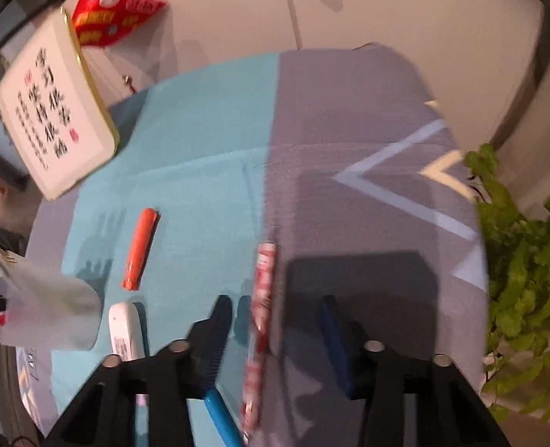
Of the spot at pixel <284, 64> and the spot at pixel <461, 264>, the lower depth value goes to the spot at pixel <461, 264>.
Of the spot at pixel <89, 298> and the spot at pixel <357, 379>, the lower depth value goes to the spot at pixel <357, 379>.
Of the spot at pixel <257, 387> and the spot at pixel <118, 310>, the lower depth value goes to the spot at pixel <257, 387>.
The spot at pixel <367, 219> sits 142 mm from the camera.
